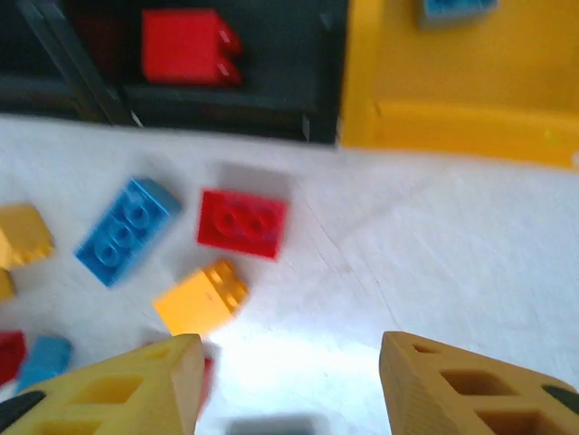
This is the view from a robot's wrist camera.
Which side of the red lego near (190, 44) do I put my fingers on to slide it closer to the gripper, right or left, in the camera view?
left
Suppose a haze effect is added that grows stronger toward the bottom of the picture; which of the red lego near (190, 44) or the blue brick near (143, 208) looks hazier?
the blue brick
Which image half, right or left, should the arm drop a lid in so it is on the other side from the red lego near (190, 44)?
right
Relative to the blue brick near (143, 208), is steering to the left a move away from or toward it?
toward
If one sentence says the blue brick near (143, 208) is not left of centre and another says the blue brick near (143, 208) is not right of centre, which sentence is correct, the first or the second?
the second
